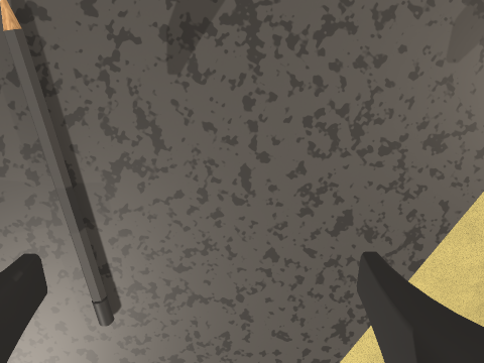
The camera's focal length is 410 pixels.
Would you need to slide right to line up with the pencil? nope
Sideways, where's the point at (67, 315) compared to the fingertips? left 72 mm
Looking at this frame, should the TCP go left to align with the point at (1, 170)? yep
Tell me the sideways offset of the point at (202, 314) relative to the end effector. left 7 mm
